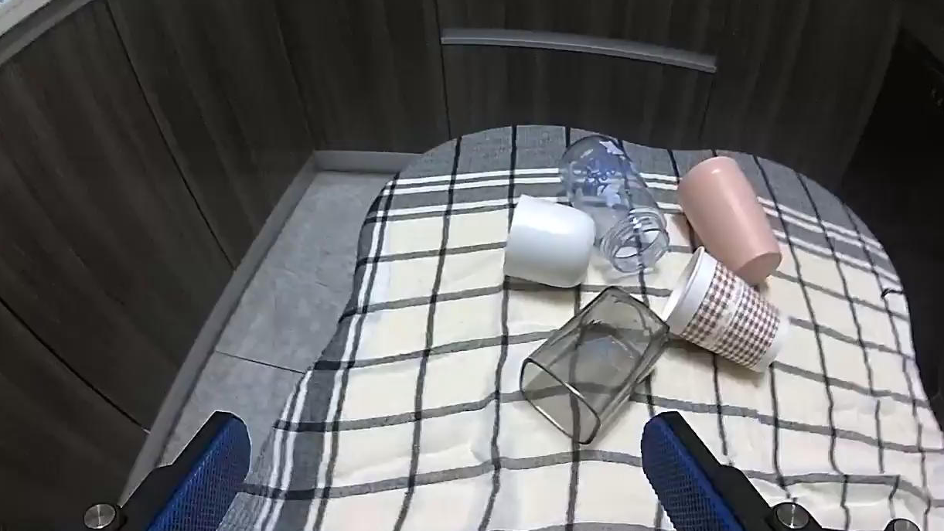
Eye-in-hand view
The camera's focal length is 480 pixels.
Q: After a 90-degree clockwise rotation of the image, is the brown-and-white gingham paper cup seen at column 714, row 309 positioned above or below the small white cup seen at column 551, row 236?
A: Below.
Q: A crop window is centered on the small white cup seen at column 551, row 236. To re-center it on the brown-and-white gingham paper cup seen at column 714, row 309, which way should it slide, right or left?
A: Right.
